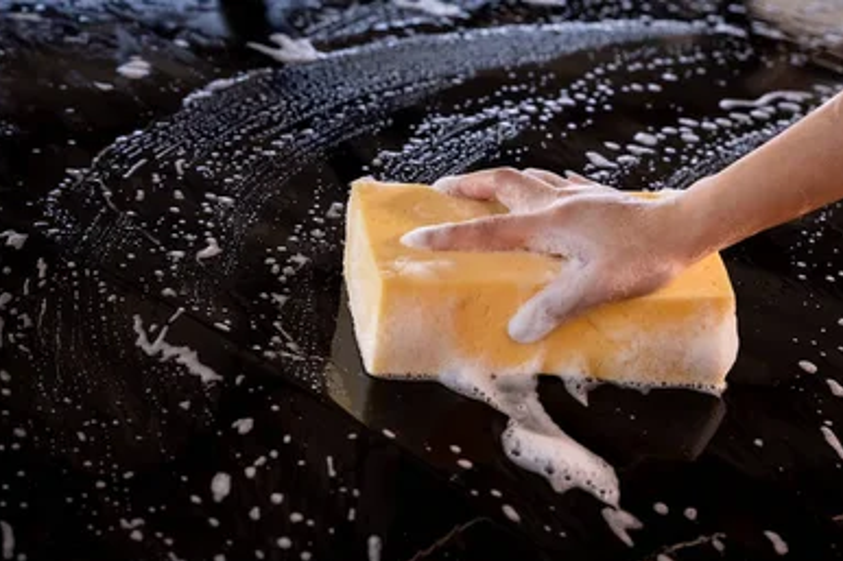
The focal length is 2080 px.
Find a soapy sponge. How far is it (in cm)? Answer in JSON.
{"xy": [494, 289], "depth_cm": 114.0}
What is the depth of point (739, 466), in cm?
110.9
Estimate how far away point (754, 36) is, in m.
1.640
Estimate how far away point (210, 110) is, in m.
1.342
